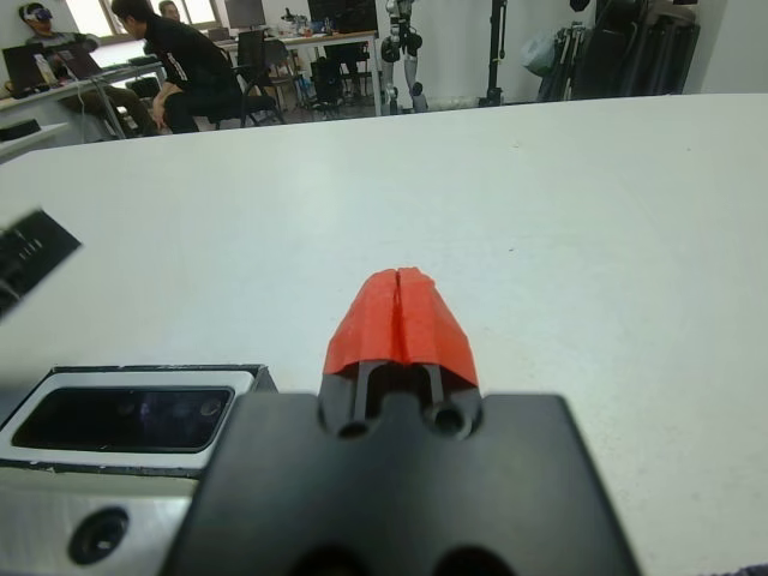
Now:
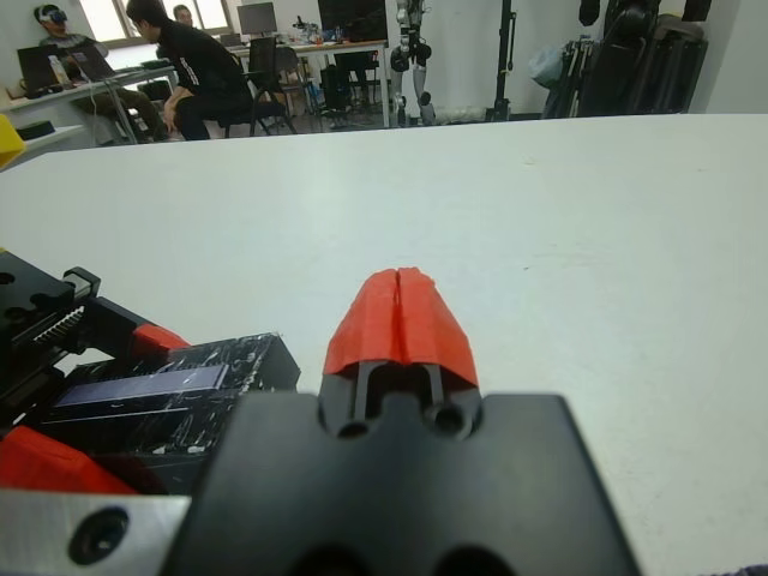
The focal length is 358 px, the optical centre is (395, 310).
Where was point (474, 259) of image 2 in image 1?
[470, 246]
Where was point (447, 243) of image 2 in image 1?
[442, 230]
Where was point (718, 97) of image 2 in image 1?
[712, 80]
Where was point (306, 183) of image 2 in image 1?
[299, 174]
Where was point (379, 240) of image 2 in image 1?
[374, 229]
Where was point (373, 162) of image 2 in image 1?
[366, 152]
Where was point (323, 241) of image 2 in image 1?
[317, 232]
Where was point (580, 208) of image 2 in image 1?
[576, 192]
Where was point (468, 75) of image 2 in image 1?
[460, 64]
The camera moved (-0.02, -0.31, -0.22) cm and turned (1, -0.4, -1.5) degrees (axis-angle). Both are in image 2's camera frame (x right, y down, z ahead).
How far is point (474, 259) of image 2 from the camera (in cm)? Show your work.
Same point in image 1: (470, 246)
Lens distortion: small
Without the rotation = (470, 246) rotated by (-1, 0.4, 1.5) degrees = (474, 254)
Shift in y = 254 - 259 = -5 px, too small to triangulate
Depth by eye ~ 23.8 cm
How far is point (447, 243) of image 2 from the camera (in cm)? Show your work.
Same point in image 1: (442, 230)
Lens distortion: small
Without the rotation = (442, 230) rotated by (-1, 0.4, 1.5) degrees = (446, 238)
Shift in y = 238 - 243 = -5 px, too small to triangulate
Depth by eye ~ 25.9 cm
